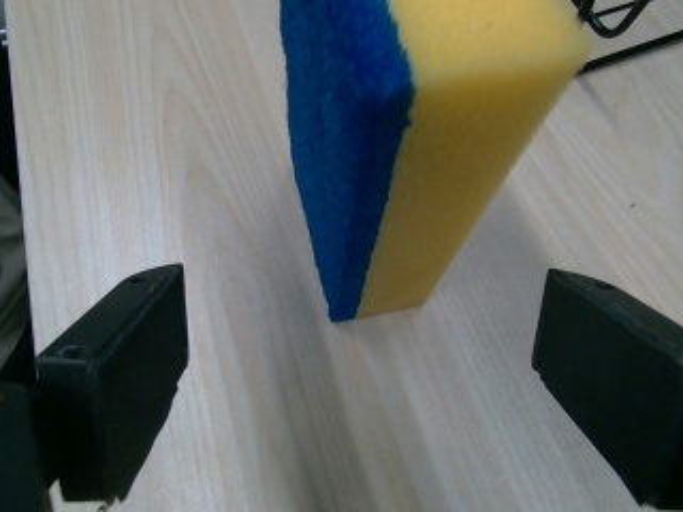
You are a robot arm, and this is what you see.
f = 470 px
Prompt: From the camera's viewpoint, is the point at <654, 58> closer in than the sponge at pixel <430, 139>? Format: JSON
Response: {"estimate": false}

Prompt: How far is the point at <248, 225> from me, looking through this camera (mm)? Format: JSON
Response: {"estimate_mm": 174}

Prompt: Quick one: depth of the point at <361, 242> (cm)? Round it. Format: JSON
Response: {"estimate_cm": 10}

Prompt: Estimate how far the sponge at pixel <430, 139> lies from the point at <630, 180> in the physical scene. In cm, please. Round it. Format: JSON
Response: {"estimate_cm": 15}

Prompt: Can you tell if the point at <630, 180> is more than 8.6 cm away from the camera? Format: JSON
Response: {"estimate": true}

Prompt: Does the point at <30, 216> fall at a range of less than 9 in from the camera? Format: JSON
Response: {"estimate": true}

